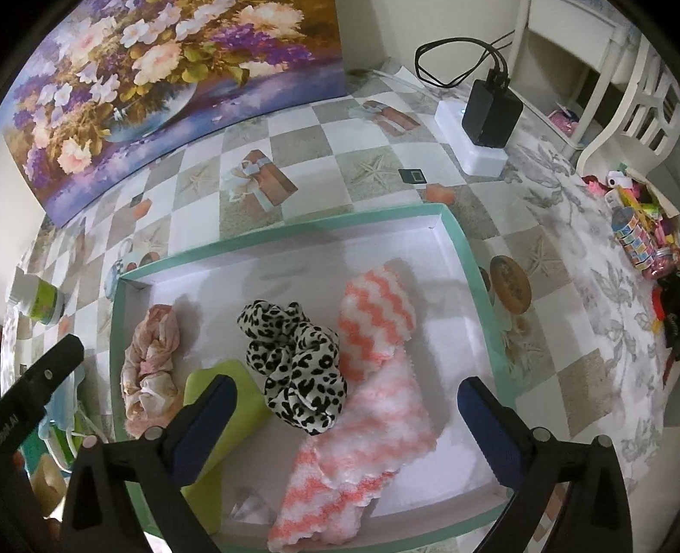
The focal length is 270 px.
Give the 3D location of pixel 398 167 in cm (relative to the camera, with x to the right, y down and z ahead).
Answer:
(5.8, -11.0, 24.7)

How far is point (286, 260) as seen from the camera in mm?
207

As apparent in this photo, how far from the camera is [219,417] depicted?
0.08m

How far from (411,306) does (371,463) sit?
4.02 inches

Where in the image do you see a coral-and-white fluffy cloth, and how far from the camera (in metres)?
(375,409), 0.134 metres

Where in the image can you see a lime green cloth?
(243,403)

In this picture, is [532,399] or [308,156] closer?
[532,399]

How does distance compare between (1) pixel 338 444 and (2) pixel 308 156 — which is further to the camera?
(2) pixel 308 156

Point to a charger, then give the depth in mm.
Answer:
(483,124), 197 mm

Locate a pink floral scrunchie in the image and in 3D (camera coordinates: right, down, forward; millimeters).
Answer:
[152,362], at (-139, 60, 152)

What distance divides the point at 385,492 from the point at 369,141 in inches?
12.70

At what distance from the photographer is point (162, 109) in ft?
0.84

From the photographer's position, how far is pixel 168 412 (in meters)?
0.14

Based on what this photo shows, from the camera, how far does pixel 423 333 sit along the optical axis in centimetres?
17.8

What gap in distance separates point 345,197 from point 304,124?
13.8 centimetres

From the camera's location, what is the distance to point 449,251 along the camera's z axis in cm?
19.5

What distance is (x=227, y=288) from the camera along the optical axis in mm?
201

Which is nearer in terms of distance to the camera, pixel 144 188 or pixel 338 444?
pixel 338 444

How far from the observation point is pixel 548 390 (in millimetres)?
151

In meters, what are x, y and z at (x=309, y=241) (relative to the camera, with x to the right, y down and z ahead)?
(-0.024, -0.028, 0.205)

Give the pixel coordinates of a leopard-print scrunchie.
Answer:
[297, 366]

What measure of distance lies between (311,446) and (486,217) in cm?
23.8
